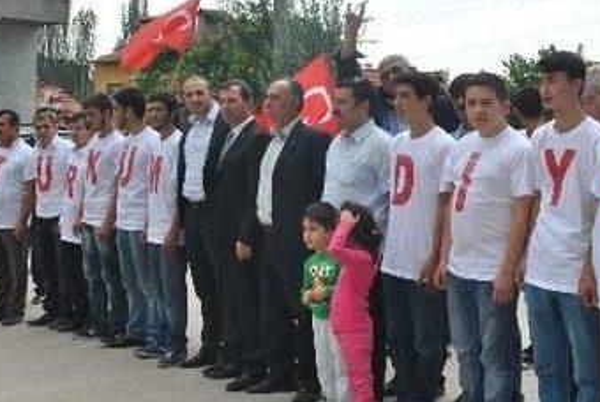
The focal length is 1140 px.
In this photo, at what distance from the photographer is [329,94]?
397 inches

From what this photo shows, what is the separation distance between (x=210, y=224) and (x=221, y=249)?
20 centimetres

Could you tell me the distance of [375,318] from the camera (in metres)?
7.13

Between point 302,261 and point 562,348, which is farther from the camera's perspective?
point 302,261

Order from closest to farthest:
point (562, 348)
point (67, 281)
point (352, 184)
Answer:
point (562, 348)
point (352, 184)
point (67, 281)

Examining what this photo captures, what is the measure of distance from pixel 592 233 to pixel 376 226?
171 cm

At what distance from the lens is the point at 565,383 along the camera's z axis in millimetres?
5714

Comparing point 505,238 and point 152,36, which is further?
point 152,36

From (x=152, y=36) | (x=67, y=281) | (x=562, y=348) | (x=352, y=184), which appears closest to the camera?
(x=562, y=348)

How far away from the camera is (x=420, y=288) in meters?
6.53

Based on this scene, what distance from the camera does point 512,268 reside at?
576cm

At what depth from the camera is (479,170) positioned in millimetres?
5992

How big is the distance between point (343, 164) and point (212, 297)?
2.08 metres

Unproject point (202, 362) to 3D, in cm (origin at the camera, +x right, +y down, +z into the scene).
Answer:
(-73, 121, 859)

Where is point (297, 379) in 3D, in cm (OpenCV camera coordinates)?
(-2, 122, 779)

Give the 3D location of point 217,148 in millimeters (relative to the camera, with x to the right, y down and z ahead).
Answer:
(-593, -377, 8266)

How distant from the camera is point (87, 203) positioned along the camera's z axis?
951 cm

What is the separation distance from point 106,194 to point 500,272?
14.7ft

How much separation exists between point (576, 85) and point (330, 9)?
18539 millimetres

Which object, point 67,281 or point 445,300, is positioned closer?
point 445,300

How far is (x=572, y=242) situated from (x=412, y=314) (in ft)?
4.75

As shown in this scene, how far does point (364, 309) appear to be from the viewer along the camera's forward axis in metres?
6.31

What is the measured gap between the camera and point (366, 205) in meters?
6.92
